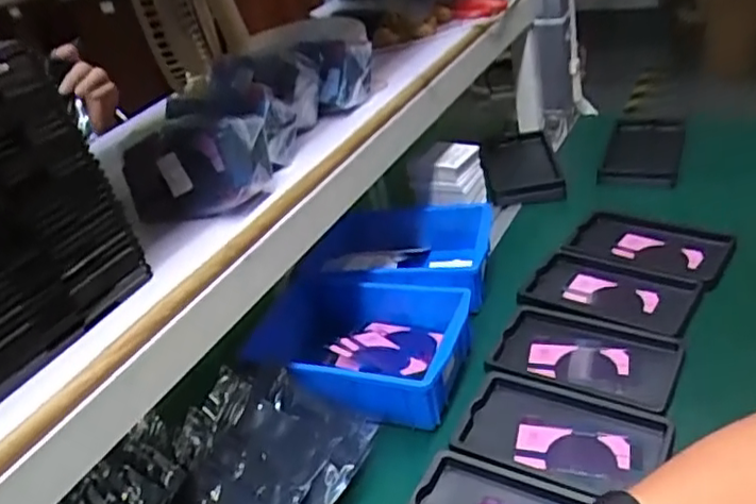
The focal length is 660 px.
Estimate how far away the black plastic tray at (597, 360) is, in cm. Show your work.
Edges: (503, 333), (677, 380)
True size ≈ 17.0 cm
Apparent size = √((677 - 503)² + (380 - 333)²) = 180 px
Distance from the camera = focal length × true size / apparent size = 660 × 17.0 / 180 = 62.3 cm
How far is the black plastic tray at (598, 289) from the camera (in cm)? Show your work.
Edges: (534, 274), (694, 312)
True size ≈ 17.3 cm
Apparent size = √((694 - 534)² + (312 - 274)²) = 164 px
Distance from the camera = focal length × true size / apparent size = 660 × 17.3 / 164 = 69.6 cm
